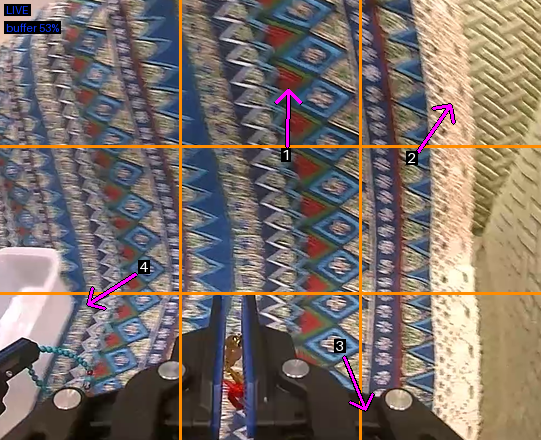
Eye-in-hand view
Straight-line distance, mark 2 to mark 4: 43.3cm.
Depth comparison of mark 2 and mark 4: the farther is mark 4.
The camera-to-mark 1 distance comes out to 24.6cm.
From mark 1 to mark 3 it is 23.2cm.
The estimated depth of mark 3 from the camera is 6.3cm.
